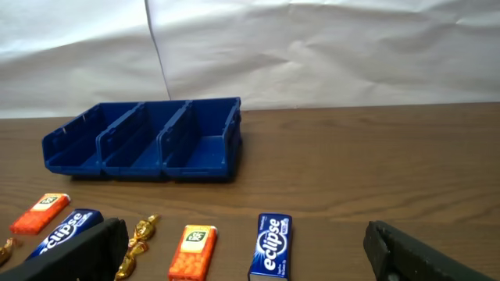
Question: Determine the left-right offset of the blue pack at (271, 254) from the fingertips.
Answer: 0.021 m right

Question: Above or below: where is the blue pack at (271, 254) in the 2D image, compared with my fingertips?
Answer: below

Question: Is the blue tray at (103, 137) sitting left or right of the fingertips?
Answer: left

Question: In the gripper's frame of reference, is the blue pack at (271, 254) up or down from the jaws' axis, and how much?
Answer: 0.143 m down

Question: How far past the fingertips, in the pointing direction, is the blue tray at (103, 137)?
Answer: around 0.272 m

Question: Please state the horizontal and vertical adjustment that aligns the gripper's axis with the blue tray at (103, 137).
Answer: 0.229 m left / 0.105 m down

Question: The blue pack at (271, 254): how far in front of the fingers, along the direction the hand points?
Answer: around 0.097 m

